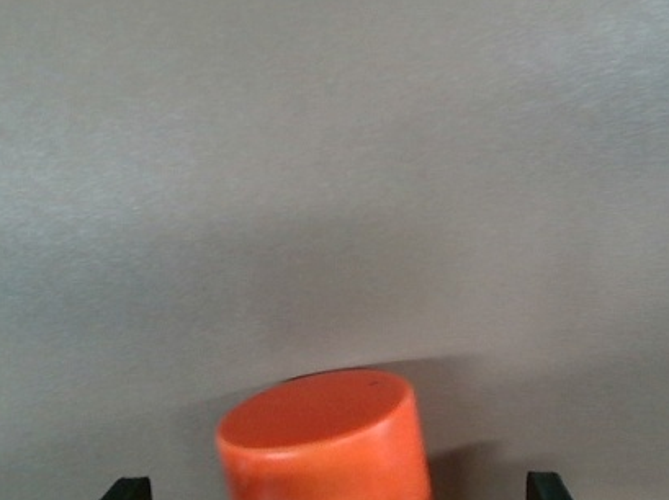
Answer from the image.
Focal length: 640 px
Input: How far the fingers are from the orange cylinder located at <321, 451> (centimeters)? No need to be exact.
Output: 4
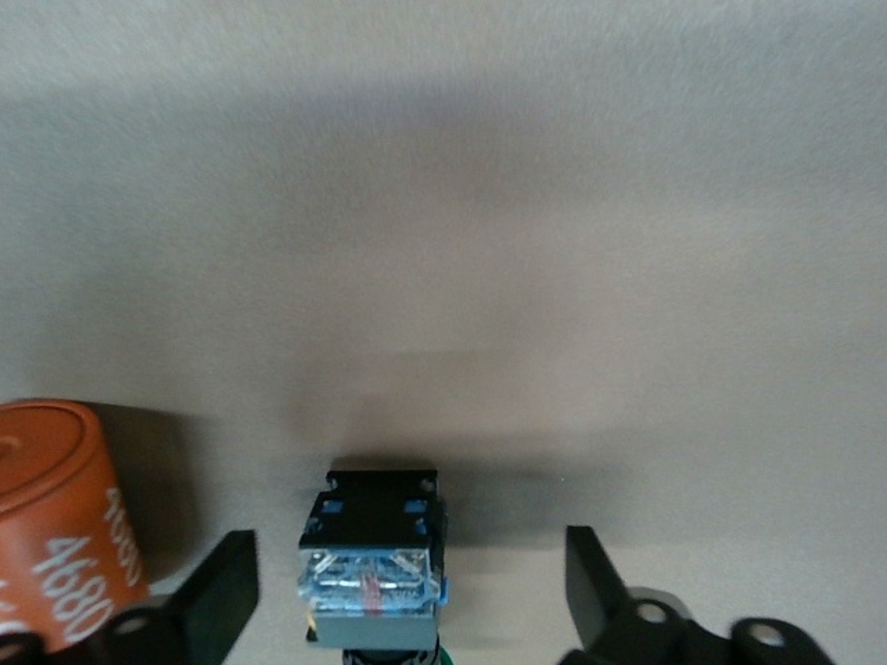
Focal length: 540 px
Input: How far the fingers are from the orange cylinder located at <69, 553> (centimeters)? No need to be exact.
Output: 9
